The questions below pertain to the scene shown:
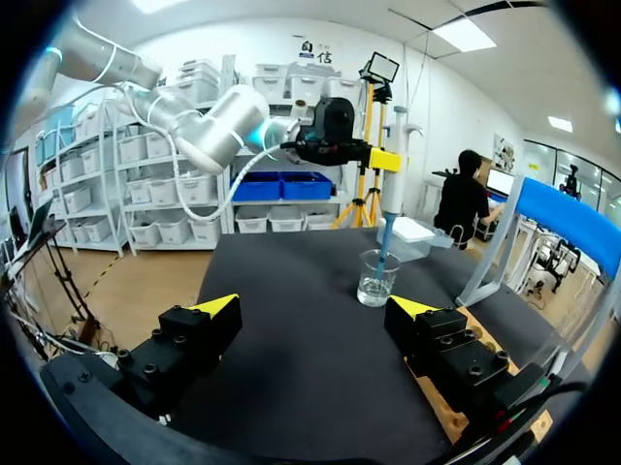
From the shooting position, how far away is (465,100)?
2183 mm

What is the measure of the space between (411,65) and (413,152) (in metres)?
1.272

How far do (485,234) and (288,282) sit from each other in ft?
10.933

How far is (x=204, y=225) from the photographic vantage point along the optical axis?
5.442 feet

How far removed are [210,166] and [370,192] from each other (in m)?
1.823

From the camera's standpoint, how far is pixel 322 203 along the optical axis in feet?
7.360

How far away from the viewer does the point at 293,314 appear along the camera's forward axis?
30.3 centimetres

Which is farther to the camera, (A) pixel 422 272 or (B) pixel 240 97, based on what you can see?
(A) pixel 422 272

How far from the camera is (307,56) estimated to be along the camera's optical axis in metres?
1.655

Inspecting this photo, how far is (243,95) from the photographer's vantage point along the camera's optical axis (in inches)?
11.32

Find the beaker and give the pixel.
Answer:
(375, 277)

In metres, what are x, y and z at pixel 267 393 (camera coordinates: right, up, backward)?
(-0.055, -0.194, -0.173)

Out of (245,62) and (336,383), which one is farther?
(245,62)

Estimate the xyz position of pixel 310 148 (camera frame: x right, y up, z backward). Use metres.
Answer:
(-0.006, 0.120, -0.300)

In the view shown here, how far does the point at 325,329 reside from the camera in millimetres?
277

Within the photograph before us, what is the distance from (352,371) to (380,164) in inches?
10.51

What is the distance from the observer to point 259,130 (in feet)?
1.232

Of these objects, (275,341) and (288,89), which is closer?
(275,341)
